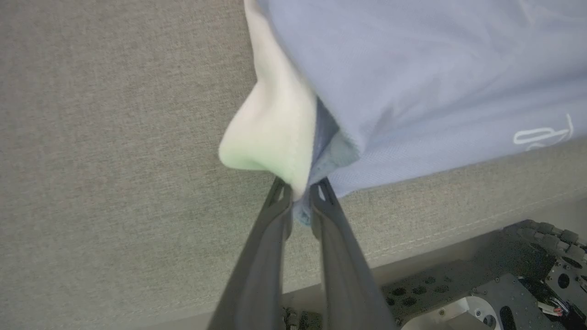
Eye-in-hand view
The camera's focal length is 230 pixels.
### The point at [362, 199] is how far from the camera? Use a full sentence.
The depth of the point at [362, 199] is 142 millimeters.

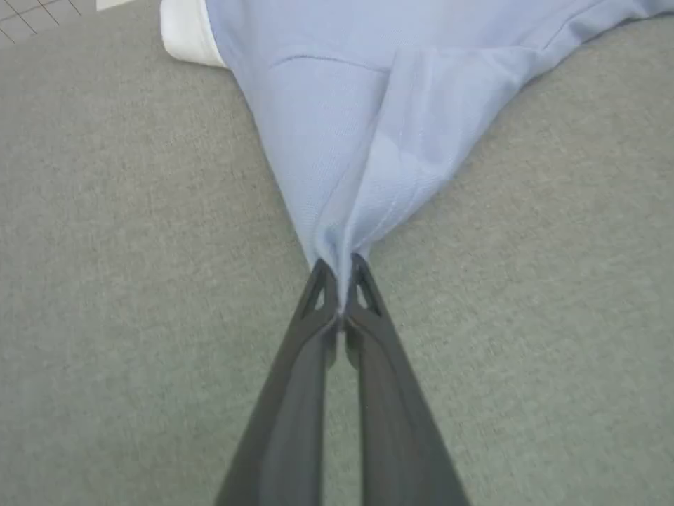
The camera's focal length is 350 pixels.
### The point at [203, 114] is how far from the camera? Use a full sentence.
The depth of the point at [203, 114] is 186 millimeters.

